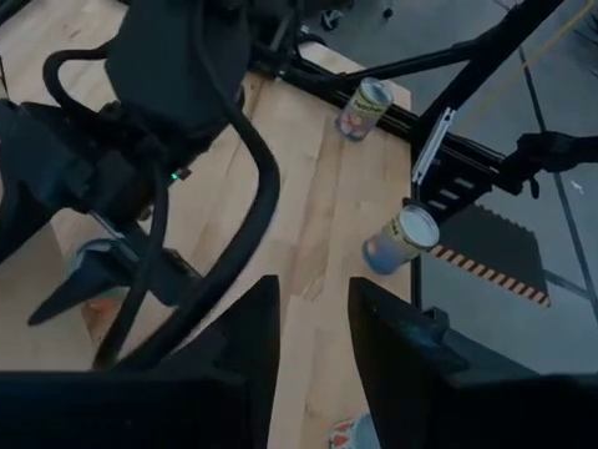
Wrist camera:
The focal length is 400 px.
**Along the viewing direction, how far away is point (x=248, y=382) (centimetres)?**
6 centimetres

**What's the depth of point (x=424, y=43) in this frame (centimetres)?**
334 centimetres

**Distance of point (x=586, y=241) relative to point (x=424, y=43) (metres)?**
1.93 metres

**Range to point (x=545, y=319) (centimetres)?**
225 centimetres

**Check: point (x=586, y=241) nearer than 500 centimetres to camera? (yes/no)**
yes

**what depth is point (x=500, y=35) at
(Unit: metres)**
0.68 metres

